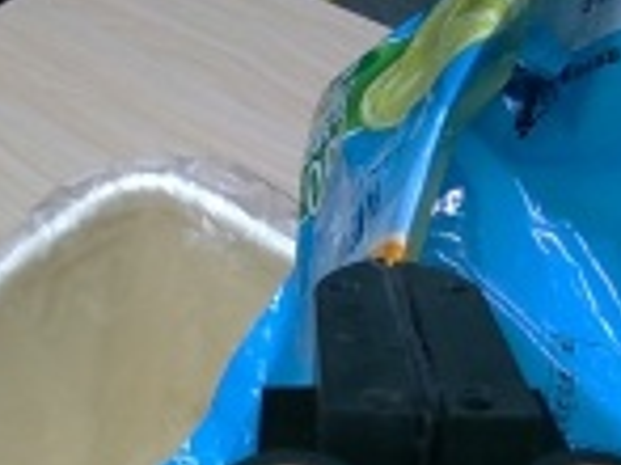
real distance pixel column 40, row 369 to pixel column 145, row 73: 304 mm
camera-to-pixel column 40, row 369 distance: 324 mm
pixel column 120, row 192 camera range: 313 mm
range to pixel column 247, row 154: 535 mm
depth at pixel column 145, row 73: 588 mm
